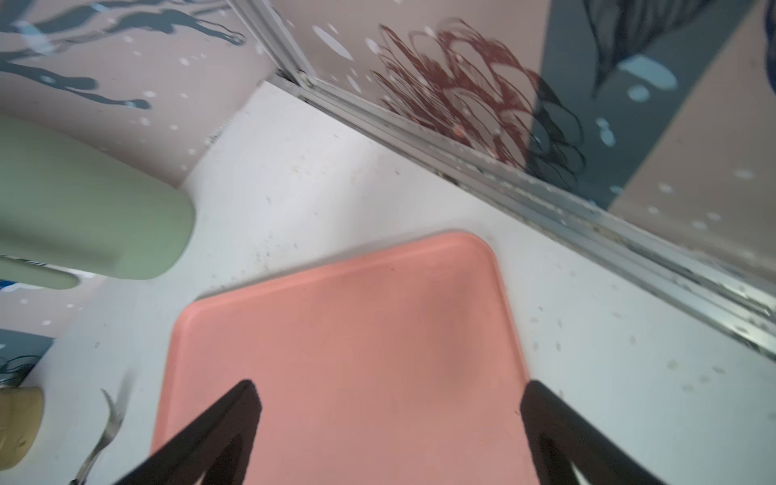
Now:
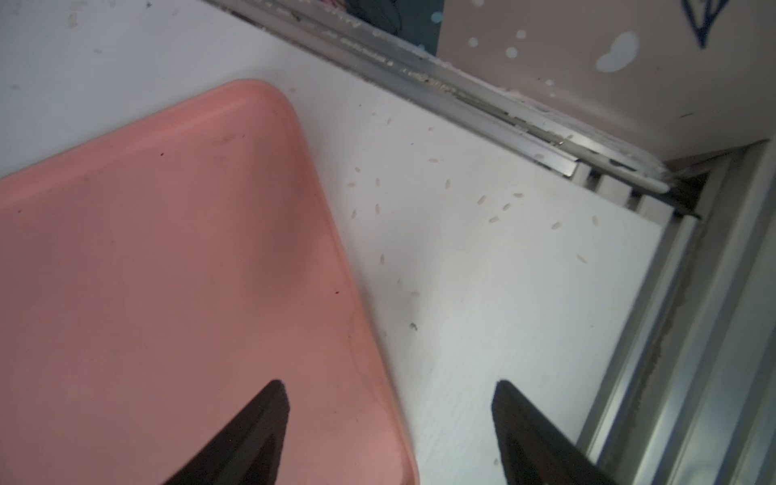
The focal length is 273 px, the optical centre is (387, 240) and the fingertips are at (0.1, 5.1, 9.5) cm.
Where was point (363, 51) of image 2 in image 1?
[535, 200]
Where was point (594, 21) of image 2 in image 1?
out of view
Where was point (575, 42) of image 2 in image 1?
out of view
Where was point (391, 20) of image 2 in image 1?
[567, 182]
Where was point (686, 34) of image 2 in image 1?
out of view
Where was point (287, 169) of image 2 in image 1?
[481, 296]
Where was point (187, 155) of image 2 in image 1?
[409, 273]
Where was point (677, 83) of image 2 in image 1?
out of view
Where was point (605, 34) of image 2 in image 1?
out of view
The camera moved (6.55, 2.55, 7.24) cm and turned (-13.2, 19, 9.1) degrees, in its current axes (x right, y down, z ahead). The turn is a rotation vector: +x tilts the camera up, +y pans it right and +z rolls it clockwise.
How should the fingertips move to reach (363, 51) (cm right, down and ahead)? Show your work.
In image 1: (535, 200)
Lens distortion: small, but non-square pixels can throw off triangulation
Estimated depth ~ 22.5 cm
Right of the camera ~ -2.0 cm
Down from the camera ~ -14.6 cm
Offset = (right, down, depth) - fingertips = (-2.0, -14.6, 22.5) - (0.1, 5.1, 9.5) = (-2.1, -19.7, 13.0) cm
Would closing now pinch that exact spot? no
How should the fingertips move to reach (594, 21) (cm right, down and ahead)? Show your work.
In image 1: out of view, so can't triangulate
Estimated depth ~ 15.2 cm
Right of the camera ~ 11.6 cm
Down from the camera ~ -11.4 cm
Offset = (right, down, depth) - fingertips = (11.6, -11.4, 15.2) - (0.1, 5.1, 9.5) = (11.5, -16.5, 5.7) cm
Would closing now pinch that exact spot? no
